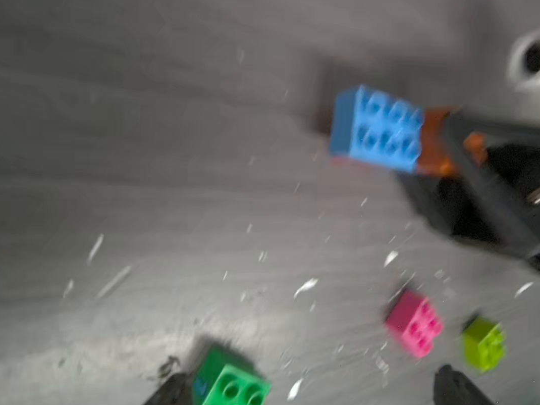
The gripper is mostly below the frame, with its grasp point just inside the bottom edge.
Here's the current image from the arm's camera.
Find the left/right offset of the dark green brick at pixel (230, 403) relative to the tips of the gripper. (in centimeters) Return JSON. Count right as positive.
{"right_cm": -3.8}
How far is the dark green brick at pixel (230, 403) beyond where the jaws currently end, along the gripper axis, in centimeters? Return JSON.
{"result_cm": 4.1}
